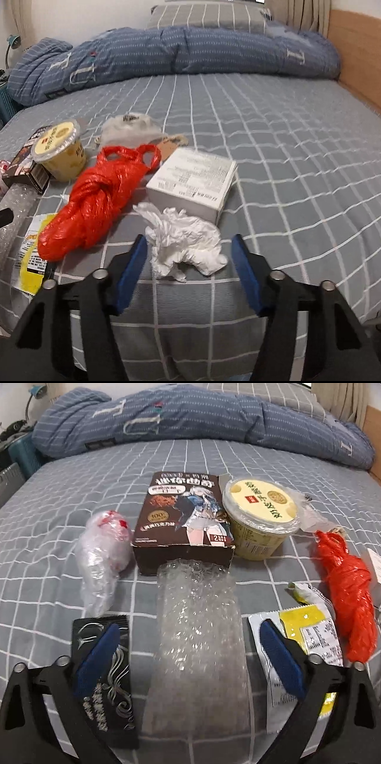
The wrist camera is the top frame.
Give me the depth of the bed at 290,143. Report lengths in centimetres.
27.6 cm.
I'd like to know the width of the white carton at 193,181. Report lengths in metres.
0.073 m.
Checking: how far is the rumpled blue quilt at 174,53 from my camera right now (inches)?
22.1 in.
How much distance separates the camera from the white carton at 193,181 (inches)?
6.6 in.
